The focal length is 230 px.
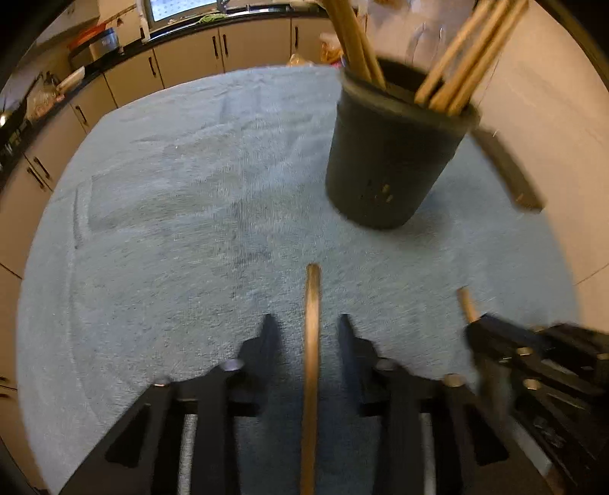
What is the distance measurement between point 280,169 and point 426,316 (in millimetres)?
153

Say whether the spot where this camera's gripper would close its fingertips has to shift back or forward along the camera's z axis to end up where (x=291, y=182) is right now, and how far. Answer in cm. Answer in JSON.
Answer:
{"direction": "forward", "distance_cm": 4.1}

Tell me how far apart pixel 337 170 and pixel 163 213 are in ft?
0.438

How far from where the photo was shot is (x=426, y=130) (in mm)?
78

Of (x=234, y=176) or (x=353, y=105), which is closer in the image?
(x=353, y=105)

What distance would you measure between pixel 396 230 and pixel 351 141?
76 millimetres

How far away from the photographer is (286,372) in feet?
0.379

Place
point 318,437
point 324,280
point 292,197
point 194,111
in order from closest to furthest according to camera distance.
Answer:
point 318,437 < point 324,280 < point 292,197 < point 194,111

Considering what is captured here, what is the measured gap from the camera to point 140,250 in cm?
14.2

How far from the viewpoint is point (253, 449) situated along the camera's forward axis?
95mm

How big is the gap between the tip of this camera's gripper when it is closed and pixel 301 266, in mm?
34

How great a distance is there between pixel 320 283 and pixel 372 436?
0.320 feet

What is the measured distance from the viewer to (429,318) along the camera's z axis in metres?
0.131

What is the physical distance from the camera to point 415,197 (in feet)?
0.407

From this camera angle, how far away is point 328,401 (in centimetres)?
10.9

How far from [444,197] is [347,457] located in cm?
21.2

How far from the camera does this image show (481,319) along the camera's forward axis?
12.0 cm

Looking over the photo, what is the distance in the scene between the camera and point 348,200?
0.466 ft

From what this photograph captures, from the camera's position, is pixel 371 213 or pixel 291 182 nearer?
pixel 371 213

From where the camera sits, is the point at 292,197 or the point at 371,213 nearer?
the point at 371,213

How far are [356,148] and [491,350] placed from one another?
139mm

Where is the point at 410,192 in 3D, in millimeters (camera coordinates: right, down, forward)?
(60, -39, 119)

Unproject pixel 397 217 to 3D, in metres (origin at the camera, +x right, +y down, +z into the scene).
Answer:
(0.060, -0.028, 0.142)

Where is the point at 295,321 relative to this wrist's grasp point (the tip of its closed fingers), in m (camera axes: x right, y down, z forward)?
(-0.005, -0.001, -0.003)

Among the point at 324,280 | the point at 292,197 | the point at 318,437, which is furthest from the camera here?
the point at 292,197

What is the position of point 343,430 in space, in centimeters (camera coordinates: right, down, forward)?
(2.1, 9.2, 10.2)

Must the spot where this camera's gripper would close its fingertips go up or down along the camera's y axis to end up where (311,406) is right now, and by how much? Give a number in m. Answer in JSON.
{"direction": "down", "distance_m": 0.042}
